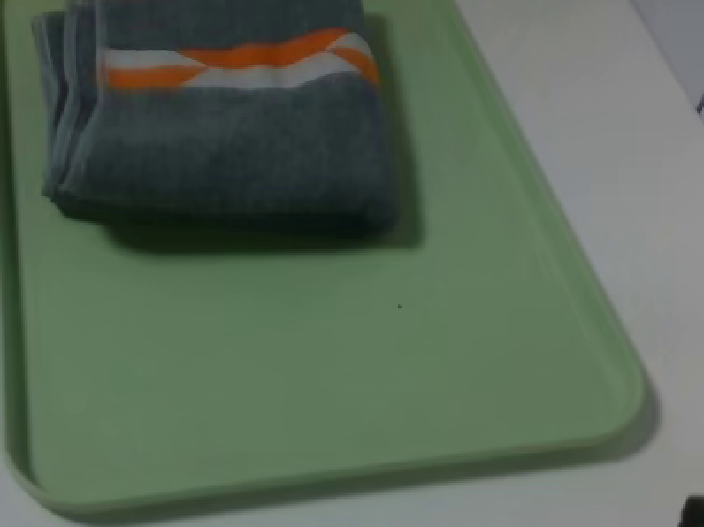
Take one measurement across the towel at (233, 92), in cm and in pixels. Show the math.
Actual span ≈ 14.3 cm
Edge pixels: (65, 97), (375, 89)
Span in the image = √((375 - 65)² + (97 - 89)²) = 310 px
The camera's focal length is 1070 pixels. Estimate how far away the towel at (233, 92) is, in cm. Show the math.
Distance from the camera = focal length · actual span / span in the image = 1070 · 14.3 / 310 = 49.4 cm
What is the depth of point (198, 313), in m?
0.46
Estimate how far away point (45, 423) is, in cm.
42.9
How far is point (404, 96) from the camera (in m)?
0.55
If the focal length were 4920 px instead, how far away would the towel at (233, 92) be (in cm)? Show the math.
Distance from the camera = focal length · actual span / span in the image = 4920 · 14.3 / 310 = 227.0 cm
